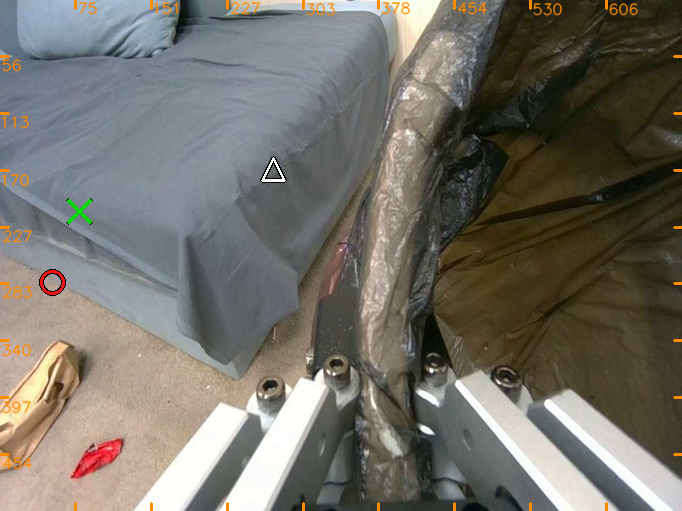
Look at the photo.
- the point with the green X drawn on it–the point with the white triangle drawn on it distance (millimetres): 261
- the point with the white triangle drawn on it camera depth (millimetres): 481
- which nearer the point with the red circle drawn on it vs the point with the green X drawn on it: point with the green X drawn on it
